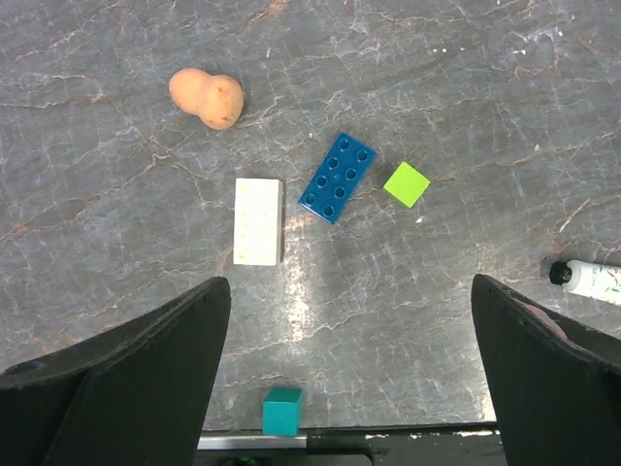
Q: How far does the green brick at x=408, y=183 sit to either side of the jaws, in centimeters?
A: Right 4.2 centimeters
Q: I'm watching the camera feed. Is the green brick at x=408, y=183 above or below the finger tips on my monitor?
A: Above
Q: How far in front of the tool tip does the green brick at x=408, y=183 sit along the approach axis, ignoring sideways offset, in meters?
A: 0.137 meters
